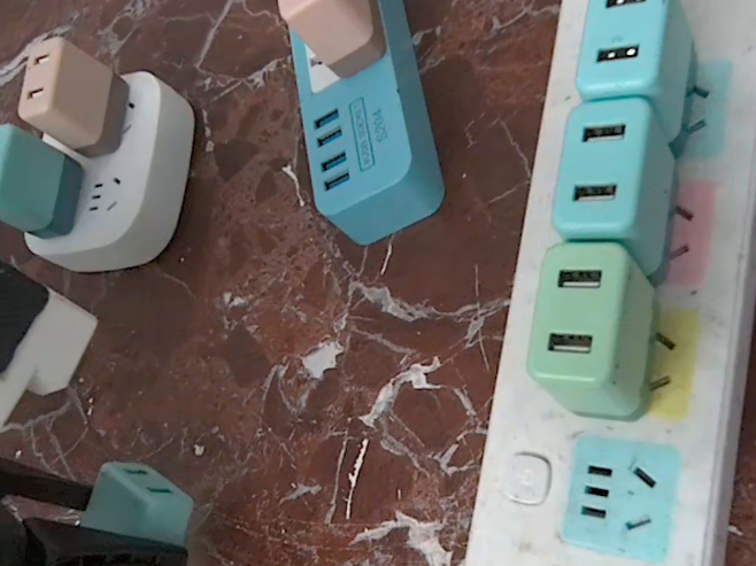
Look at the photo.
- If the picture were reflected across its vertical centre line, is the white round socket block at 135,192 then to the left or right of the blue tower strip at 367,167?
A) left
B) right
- B
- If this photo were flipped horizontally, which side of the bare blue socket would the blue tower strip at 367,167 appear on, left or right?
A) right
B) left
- A
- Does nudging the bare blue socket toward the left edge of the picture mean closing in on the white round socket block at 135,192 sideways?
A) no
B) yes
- B
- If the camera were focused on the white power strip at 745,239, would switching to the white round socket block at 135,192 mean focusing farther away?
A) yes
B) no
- A
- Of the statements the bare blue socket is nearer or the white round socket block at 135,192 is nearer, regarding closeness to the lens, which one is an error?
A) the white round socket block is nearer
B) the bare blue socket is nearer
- A
